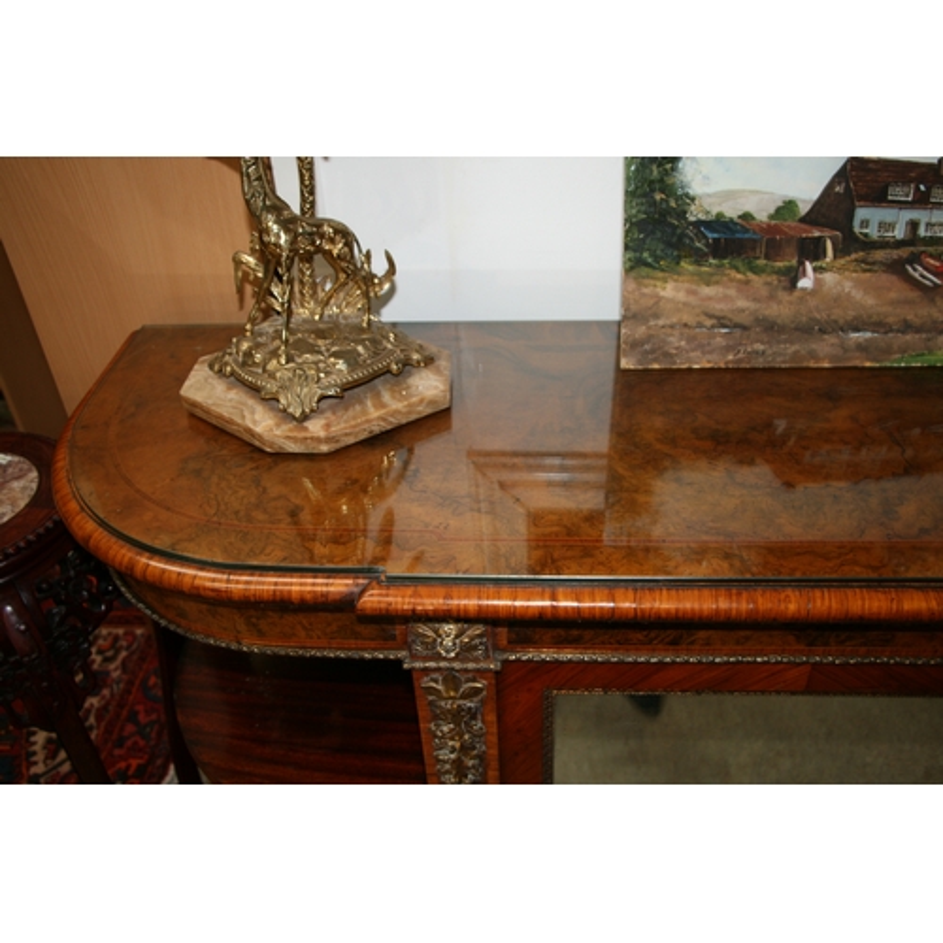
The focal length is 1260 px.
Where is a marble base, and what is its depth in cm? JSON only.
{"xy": [329, 413], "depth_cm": 103.8}
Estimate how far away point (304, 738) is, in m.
1.184
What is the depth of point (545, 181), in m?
1.135
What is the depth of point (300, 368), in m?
1.045
